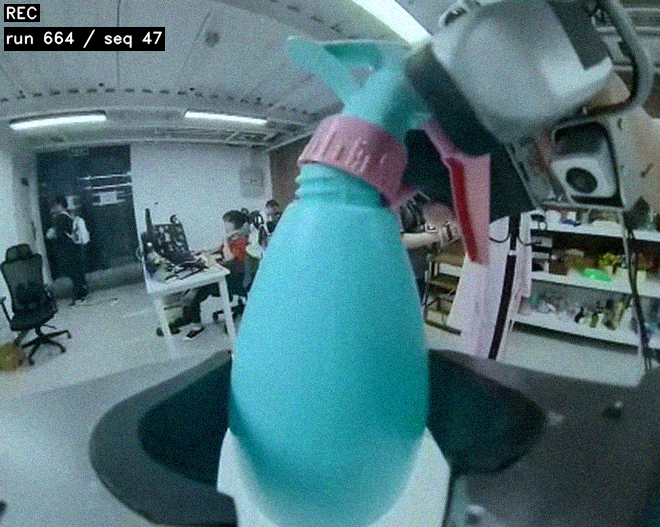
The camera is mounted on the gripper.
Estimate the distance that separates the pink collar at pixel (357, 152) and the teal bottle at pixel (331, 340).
0.05 m.
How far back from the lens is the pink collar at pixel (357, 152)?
0.06 m.
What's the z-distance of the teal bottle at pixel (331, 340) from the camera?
0.06 m.
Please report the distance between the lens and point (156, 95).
2.28 m.
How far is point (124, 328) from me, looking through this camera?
2.23 m.
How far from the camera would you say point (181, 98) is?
2.51 m.
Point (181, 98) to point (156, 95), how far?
0.36 m.
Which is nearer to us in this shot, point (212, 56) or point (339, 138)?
Point (339, 138).
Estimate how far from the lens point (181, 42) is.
1.47 m.
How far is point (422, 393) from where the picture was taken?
0.07 m.
